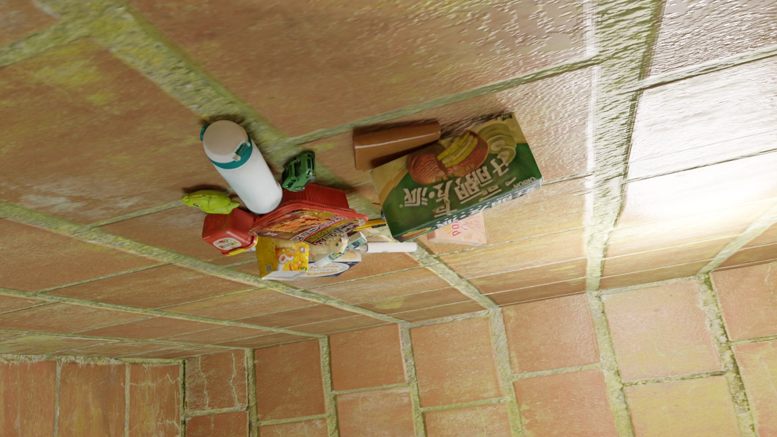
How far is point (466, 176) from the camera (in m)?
0.817
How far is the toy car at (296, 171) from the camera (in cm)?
89.3
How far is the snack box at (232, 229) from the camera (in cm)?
107.7
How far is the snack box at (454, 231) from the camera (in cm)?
120.4
